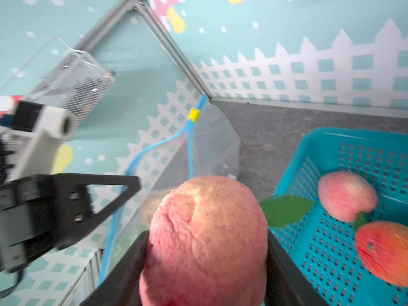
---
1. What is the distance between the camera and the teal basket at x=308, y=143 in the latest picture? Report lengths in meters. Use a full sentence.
The teal basket at x=308, y=143 in the latest picture has a depth from the camera of 0.289 metres.
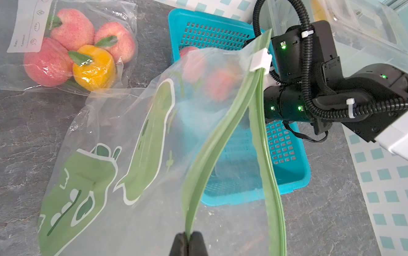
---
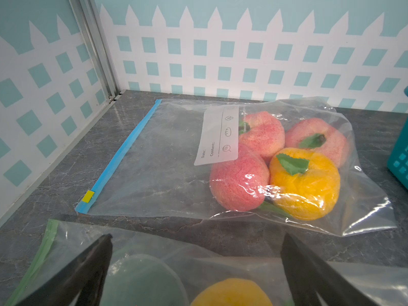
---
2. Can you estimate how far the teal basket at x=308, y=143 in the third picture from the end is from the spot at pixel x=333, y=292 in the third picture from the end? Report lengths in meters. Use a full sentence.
A string stretched from the spot at pixel x=333, y=292 in the third picture from the end to the teal basket at x=308, y=143 in the third picture from the end would measure 0.211 metres.
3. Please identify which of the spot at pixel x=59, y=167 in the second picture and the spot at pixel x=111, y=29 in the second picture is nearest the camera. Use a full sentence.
Of the two, the spot at pixel x=59, y=167 in the second picture and the spot at pixel x=111, y=29 in the second picture, the one nearest the camera is the spot at pixel x=59, y=167 in the second picture.
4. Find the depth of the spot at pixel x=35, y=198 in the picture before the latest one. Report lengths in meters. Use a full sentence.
Looking through the camera, the spot at pixel x=35, y=198 in the picture before the latest one is about 0.293 metres away.
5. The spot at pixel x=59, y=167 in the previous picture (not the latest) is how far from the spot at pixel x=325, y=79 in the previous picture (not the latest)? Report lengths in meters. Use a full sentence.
distance from the spot at pixel x=325, y=79 in the previous picture (not the latest) to the spot at pixel x=59, y=167 in the previous picture (not the latest) is roughly 0.386 metres
